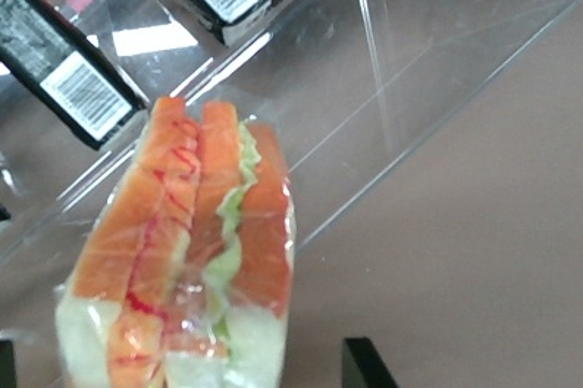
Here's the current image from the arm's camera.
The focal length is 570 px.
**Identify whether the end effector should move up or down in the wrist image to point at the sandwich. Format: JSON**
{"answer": "up"}

